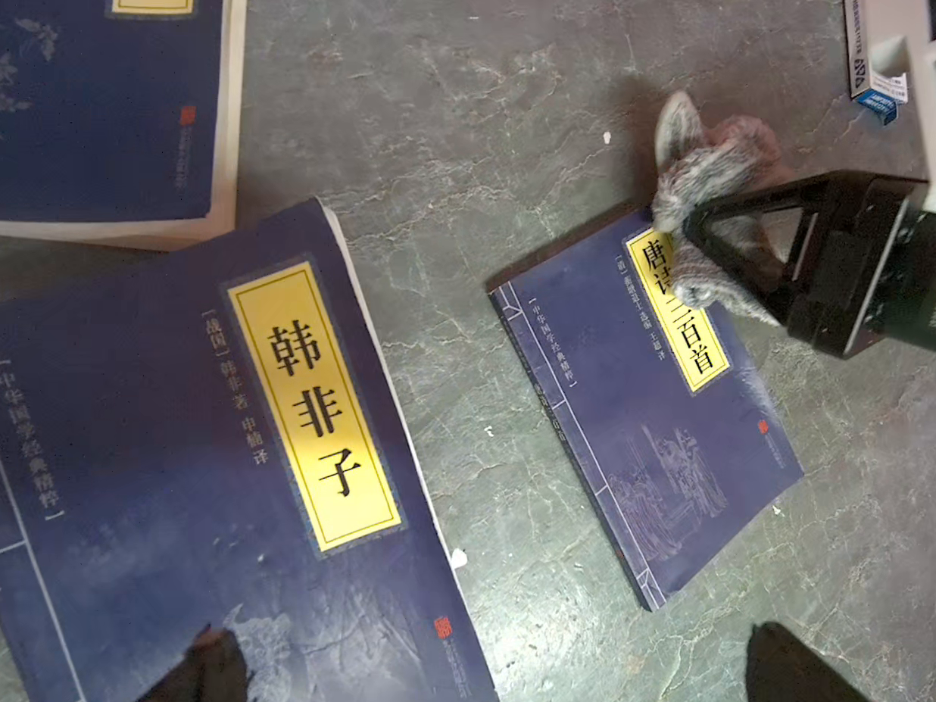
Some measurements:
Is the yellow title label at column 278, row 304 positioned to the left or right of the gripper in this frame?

left

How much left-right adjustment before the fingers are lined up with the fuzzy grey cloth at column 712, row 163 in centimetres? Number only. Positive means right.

+11.9

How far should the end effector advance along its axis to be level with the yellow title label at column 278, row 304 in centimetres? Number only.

9.8

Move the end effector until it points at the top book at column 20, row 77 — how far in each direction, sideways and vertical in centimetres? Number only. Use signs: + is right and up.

-17.3, +9.1

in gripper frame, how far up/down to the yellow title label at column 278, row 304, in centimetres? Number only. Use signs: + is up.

+2.7

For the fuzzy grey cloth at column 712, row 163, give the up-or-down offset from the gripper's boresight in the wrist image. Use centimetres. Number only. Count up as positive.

+5.3

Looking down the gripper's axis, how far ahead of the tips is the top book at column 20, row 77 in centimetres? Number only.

14.7

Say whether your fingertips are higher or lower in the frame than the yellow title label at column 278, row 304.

lower

